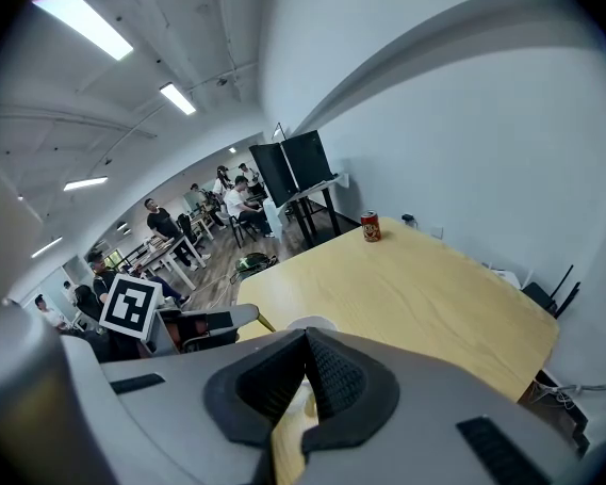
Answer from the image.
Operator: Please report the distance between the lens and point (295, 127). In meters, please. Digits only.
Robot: 2.07
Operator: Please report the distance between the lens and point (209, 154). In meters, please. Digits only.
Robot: 3.57
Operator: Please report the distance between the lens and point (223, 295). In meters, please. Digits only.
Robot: 1.83
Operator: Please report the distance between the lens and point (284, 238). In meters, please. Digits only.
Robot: 2.61
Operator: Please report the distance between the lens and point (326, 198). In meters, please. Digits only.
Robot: 1.84
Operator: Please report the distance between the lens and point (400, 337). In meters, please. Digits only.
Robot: 0.22
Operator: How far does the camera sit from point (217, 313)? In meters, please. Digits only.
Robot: 0.17
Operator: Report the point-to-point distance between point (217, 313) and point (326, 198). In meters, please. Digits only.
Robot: 1.82
